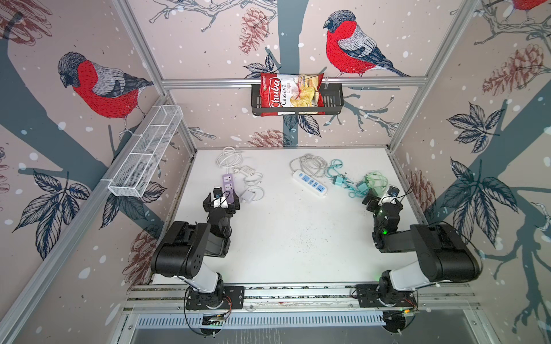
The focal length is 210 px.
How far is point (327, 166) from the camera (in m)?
1.151
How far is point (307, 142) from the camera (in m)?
1.274
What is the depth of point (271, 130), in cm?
121.4
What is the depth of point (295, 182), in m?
1.088
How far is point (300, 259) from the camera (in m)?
0.837
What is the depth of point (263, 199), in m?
1.021
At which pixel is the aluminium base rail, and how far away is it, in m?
(149, 308), 0.736 m
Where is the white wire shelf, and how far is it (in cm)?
(133, 175), 72.1 cm
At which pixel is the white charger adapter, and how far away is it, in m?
(247, 169), 1.111 m
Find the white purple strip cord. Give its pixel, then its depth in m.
(232, 158), 1.191 m
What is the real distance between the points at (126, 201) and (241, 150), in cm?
62.1
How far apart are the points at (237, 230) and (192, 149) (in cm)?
61.1
